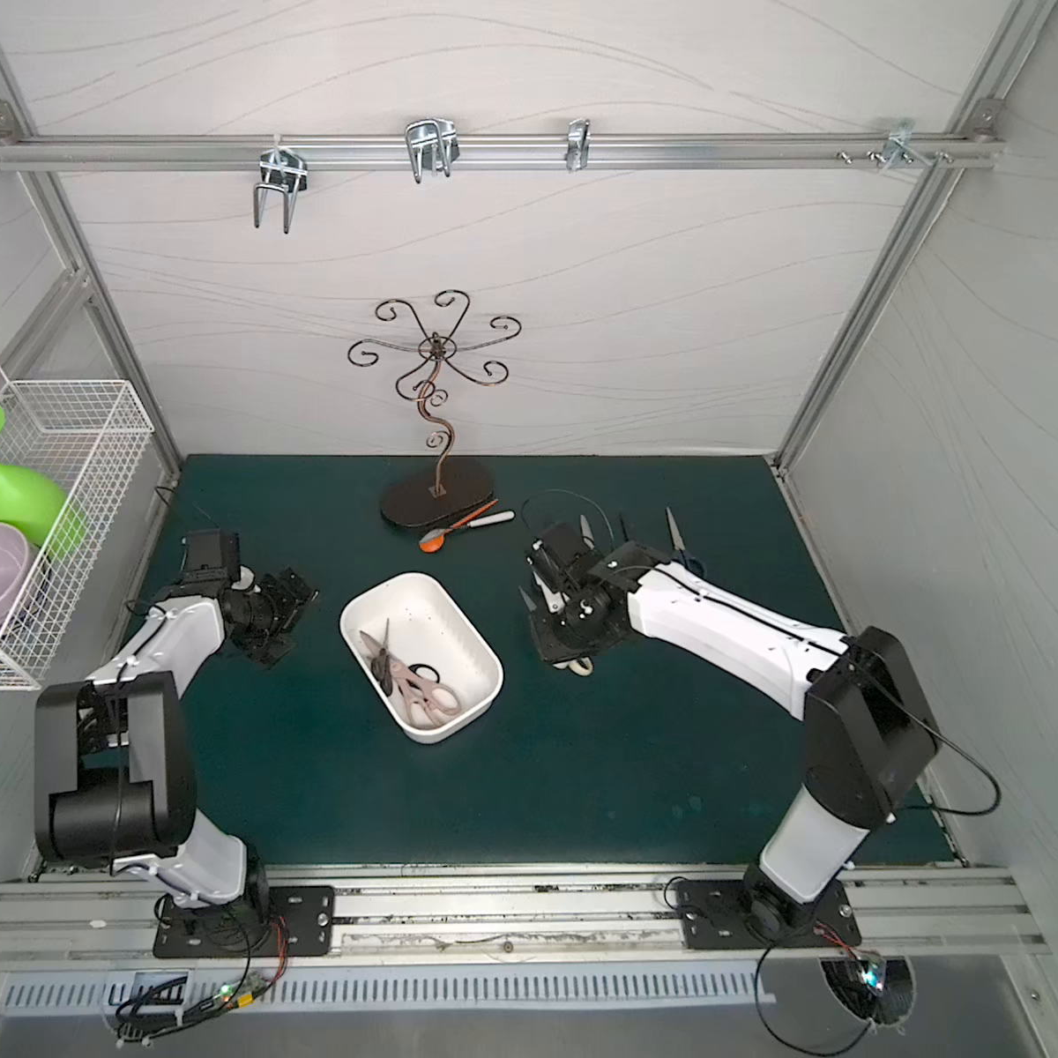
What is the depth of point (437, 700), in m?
0.922
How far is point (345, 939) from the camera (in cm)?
74.3
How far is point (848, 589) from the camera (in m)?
1.099
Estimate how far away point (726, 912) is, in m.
0.756
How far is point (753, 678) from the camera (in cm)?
53.5
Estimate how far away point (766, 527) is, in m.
1.142
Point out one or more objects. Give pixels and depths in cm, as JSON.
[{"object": "blue handled scissors", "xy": [678, 541], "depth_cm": 111.5}, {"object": "orange spoon", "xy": [431, 541], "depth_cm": 110.8}, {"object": "green plastic goblet", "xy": [33, 502], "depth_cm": 64.2}, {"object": "bronze jewelry tree stand", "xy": [446, 494], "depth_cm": 116.5}]
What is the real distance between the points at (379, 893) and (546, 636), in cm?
37.3
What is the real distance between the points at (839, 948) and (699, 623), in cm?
48.9
